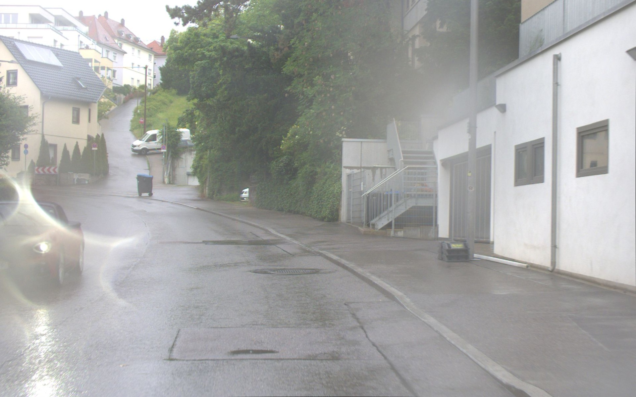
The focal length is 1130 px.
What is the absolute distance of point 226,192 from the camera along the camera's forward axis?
67.3 m

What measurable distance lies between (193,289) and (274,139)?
33.5 m

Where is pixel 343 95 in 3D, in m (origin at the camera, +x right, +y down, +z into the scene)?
(1.01, -3.55, 41.08)

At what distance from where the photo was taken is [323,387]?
8440mm

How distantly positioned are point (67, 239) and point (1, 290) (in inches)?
45.4

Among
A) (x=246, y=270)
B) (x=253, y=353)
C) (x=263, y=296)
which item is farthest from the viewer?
(x=246, y=270)

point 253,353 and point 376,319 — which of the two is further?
point 376,319

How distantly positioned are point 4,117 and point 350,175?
2294cm

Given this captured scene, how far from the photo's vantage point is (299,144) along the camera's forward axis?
4477cm

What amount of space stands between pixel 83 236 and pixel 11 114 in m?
38.8

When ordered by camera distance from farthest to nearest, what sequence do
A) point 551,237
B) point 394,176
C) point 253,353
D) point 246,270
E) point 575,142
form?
point 394,176 > point 246,270 > point 551,237 > point 575,142 > point 253,353

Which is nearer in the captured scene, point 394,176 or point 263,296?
point 263,296

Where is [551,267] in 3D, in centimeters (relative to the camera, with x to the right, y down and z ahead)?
(380, 117, 1832)

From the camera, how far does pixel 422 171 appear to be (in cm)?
3574

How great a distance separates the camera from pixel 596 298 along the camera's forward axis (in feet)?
44.9

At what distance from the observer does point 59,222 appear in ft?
59.3

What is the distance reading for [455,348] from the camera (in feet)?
33.6

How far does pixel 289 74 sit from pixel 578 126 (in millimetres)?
33752

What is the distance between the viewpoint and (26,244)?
52.5ft

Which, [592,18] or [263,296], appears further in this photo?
[592,18]

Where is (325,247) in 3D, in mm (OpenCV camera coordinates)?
(214, 1217, 25934)

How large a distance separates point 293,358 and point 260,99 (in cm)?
3953

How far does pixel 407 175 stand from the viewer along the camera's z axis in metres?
34.7
